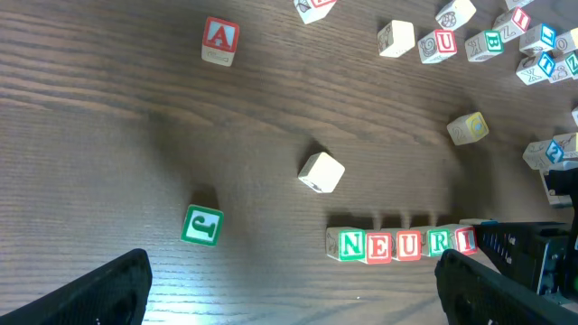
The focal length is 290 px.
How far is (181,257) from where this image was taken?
0.268 meters

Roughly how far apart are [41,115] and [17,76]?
0.037 meters

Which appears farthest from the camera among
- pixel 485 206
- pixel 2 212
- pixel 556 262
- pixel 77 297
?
pixel 485 206

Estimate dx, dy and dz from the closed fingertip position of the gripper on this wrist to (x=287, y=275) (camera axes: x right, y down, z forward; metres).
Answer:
(-0.002, 0.080, 0.201)

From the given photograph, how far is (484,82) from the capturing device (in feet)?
1.354

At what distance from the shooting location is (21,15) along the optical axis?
249 millimetres

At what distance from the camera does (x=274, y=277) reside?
0.292 meters

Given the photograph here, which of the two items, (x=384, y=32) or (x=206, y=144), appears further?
(x=384, y=32)

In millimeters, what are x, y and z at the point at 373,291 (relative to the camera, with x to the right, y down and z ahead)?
(92, 142, 324)

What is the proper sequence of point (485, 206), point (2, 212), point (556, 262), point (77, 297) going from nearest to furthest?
point (77, 297) < point (2, 212) < point (556, 262) < point (485, 206)

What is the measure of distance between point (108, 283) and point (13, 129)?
0.824 ft

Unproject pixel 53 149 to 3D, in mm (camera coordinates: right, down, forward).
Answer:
(-201, -12, 245)

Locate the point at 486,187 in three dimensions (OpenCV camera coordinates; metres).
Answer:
(0.264, 0.033, 0.393)

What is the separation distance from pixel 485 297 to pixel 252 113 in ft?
0.857

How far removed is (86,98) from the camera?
0.844 feet

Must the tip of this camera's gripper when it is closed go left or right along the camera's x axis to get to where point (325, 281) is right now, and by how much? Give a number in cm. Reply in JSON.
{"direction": "right", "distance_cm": 3.7}

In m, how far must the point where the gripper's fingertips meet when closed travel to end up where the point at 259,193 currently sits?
0.203

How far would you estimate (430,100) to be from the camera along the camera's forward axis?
0.378 m

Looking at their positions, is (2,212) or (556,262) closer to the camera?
(2,212)

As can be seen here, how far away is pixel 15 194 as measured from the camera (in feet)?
0.768

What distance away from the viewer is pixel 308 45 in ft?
1.089

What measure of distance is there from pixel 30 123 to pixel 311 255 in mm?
279

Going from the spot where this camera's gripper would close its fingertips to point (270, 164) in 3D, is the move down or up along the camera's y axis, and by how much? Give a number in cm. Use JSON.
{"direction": "up", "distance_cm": 3.2}

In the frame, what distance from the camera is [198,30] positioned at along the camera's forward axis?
29.5cm

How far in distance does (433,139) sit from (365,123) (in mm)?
100

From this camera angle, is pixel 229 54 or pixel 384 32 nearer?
pixel 229 54

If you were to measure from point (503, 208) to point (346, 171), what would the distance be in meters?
0.246
